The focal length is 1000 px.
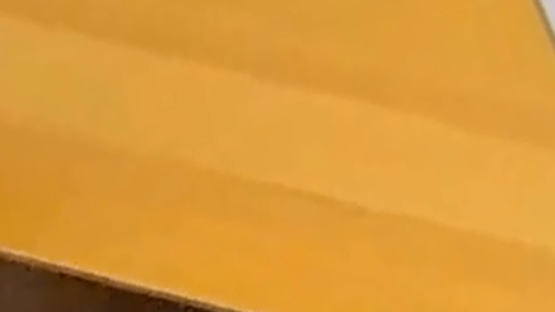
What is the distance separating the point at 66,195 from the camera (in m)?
0.43

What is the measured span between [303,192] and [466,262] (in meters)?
0.07

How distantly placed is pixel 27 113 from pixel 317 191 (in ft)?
0.42

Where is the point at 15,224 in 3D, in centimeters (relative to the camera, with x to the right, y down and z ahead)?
(-11.2, 2.9, 44.0)

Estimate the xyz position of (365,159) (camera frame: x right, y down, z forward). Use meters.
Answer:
(0.038, 0.002, 0.425)

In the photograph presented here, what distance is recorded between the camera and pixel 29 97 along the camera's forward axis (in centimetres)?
43.5

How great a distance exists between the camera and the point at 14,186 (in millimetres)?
439

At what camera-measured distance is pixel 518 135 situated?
423 mm

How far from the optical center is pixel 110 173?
42.7cm

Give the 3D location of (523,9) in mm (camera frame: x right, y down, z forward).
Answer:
(110, -65, 436)

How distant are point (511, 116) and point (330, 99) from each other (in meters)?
0.08

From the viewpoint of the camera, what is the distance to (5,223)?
44.0 cm

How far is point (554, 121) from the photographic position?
423 mm

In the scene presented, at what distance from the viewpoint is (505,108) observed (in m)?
0.43

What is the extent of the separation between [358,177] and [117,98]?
108 millimetres

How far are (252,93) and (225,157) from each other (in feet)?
0.10

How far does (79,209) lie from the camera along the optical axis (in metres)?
0.43

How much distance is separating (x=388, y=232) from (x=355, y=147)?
0.04 m
